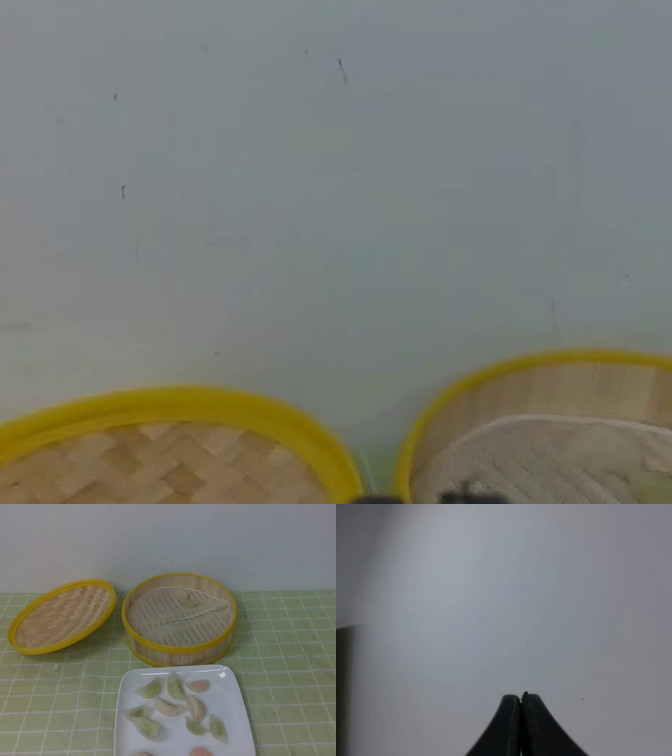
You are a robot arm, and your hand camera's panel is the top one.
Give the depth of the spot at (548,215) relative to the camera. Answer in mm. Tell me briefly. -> The spot at (548,215) sits 700 mm from the camera.
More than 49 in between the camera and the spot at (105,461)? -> No
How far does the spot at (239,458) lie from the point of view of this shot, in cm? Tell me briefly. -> The depth of the spot at (239,458) is 67 cm.
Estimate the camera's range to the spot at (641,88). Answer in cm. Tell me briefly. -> The camera sees the spot at (641,88) at a depth of 67 cm.
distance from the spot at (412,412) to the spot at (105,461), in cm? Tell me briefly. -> The 3D distance between the spot at (412,412) and the spot at (105,461) comes to 17 cm.
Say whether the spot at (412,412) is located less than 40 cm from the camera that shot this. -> No
